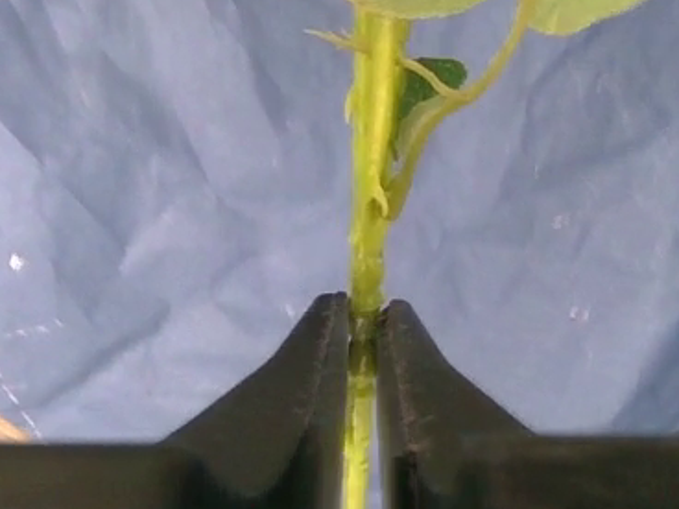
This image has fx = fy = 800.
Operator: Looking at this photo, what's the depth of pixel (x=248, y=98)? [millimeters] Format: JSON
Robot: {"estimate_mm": 211}
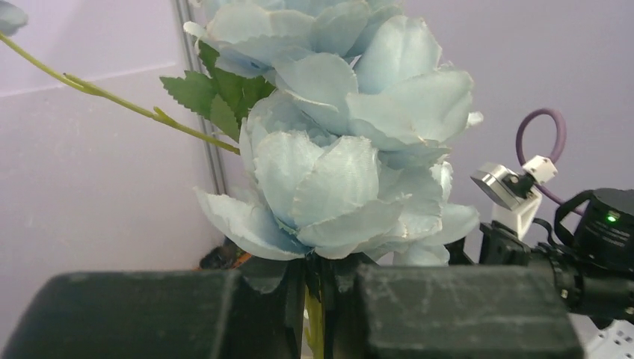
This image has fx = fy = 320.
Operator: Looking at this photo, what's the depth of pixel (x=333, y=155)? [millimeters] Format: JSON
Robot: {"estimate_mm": 85}
